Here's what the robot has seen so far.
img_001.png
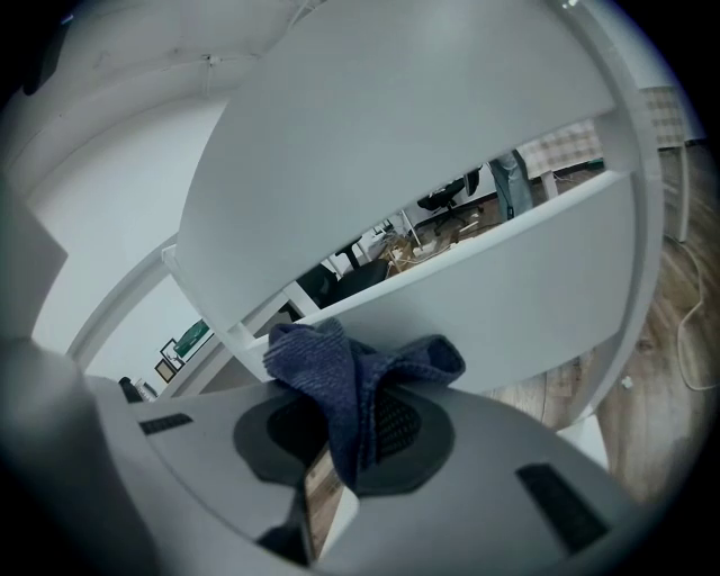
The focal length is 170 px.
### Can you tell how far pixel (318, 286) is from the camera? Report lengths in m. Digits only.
1.21

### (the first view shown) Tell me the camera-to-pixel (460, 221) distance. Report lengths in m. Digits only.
1.71

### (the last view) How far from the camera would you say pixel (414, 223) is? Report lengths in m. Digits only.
2.45

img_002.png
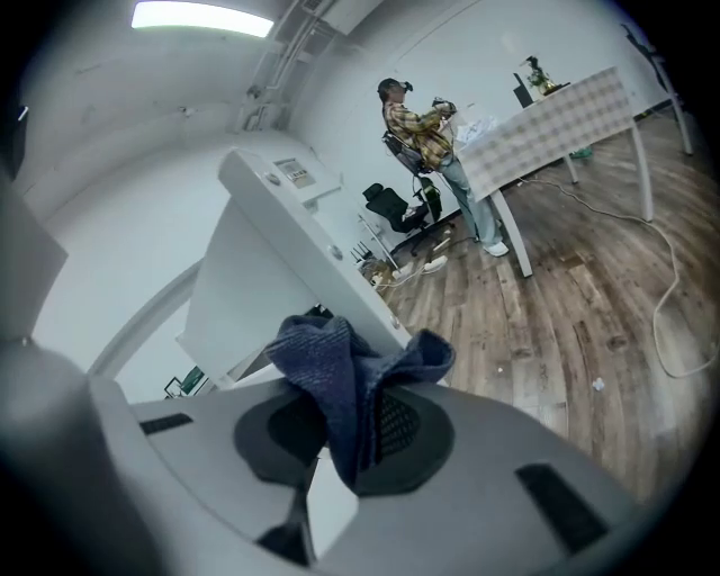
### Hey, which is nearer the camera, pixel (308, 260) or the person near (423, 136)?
pixel (308, 260)

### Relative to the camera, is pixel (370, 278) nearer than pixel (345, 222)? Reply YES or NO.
YES

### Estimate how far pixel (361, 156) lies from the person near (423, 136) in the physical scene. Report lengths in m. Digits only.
1.49

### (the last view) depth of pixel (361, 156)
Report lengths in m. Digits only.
2.08

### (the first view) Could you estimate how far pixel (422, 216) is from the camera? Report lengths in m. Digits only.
2.33

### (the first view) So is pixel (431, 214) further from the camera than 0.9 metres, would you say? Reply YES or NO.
YES

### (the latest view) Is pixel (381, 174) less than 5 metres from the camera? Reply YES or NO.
YES

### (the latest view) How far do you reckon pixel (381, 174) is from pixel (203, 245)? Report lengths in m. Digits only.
2.30

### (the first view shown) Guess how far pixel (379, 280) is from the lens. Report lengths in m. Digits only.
0.84

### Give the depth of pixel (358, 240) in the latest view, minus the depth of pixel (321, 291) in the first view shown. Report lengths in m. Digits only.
1.22

